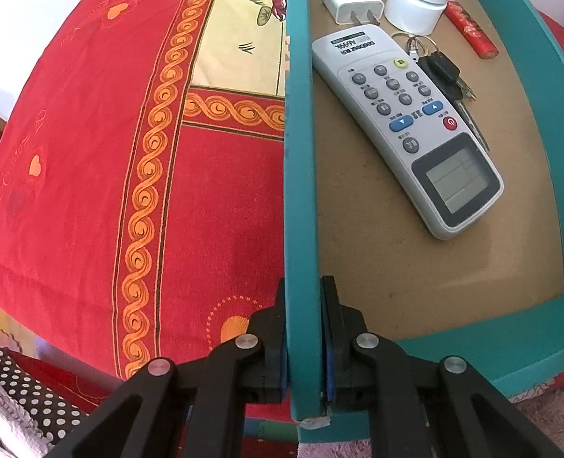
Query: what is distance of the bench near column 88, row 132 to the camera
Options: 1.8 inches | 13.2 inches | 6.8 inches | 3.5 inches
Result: 6.8 inches
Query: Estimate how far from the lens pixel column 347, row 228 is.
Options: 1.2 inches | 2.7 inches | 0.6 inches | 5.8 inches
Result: 5.8 inches
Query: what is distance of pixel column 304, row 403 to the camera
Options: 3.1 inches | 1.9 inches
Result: 3.1 inches
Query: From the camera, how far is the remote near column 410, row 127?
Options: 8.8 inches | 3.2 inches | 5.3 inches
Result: 5.3 inches
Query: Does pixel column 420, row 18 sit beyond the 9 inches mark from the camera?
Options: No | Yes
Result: No
